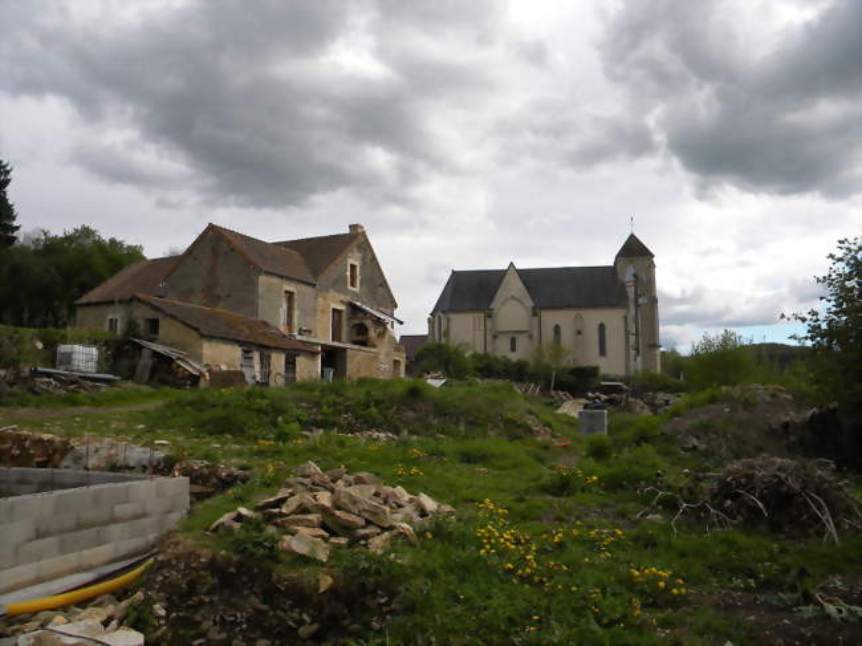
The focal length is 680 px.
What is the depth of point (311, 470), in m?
9.727
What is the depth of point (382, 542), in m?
7.621
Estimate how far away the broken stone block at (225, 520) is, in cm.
792.6
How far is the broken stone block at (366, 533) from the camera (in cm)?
784.0
